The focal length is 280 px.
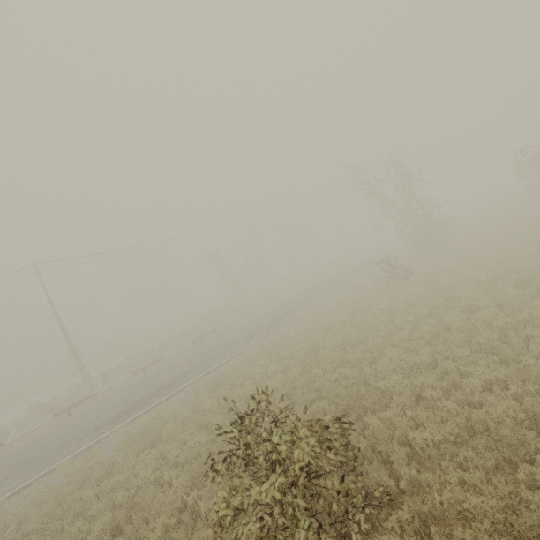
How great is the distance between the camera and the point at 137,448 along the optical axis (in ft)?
36.4

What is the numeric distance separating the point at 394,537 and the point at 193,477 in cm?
562

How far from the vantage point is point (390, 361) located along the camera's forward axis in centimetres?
1065

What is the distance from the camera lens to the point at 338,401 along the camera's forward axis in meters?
9.06

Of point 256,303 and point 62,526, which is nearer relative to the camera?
point 62,526

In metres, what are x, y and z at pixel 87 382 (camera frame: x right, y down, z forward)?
(-15.12, 9.38, 23.71)

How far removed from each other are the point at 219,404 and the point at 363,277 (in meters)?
18.4

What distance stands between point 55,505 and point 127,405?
7.61 meters

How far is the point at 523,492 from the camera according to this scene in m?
4.63

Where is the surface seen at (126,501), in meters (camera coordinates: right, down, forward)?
(-4.20, 6.81, 8.37)

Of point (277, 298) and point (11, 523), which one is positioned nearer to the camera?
point (11, 523)

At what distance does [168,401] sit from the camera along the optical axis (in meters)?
15.0

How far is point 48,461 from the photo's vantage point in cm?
1343

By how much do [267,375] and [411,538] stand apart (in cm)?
911

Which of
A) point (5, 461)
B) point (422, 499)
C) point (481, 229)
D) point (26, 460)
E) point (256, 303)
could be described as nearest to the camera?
point (422, 499)

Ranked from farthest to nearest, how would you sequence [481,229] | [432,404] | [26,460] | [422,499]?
[481,229], [26,460], [432,404], [422,499]

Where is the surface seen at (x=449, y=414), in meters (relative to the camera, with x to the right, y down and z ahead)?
(4.41, 3.55, 6.87)

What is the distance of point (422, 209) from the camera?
2284 centimetres

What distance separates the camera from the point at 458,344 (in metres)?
9.35

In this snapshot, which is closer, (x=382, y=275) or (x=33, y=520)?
(x=33, y=520)

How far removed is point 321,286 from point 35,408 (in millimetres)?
26407

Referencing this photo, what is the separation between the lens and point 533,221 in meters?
19.9

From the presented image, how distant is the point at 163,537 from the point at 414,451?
19.5 ft
